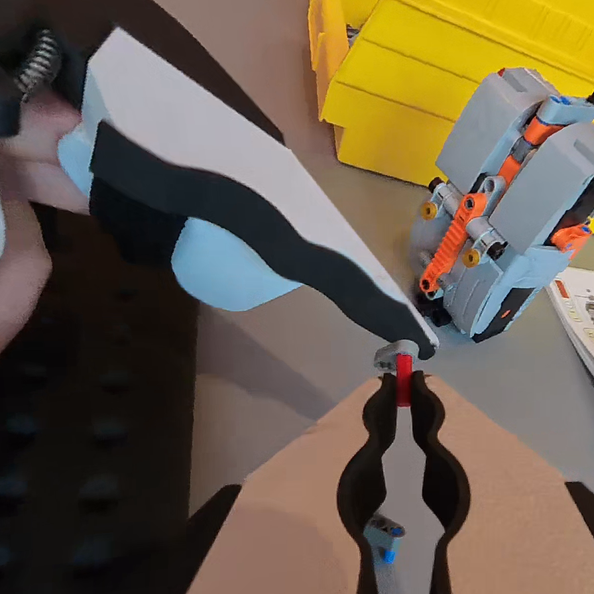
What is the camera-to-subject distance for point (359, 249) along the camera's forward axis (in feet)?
0.463

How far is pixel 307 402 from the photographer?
0.239m

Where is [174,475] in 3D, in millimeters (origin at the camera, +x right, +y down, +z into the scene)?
(-40, 61, 184)

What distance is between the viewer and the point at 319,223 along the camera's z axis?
0.140 m

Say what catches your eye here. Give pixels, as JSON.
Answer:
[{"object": "short red pin", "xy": [402, 388]}]

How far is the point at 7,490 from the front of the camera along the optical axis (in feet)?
0.554

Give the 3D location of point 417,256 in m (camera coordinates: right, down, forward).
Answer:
(0.066, -0.020, 0.290)

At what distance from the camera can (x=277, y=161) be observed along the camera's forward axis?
0.142 m

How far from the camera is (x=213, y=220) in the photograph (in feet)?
0.471

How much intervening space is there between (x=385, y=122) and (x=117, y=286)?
20.2cm

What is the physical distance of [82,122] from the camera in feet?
0.474

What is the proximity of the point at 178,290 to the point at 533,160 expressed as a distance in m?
0.156

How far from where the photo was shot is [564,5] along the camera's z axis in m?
0.490
